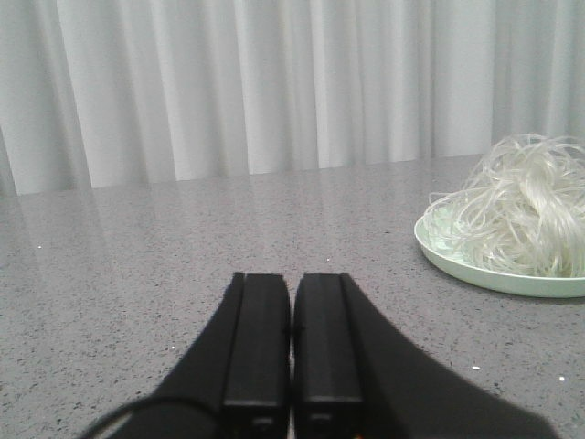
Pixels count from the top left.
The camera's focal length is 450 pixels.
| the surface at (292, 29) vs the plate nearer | the plate |
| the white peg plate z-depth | white peg plate not visible |
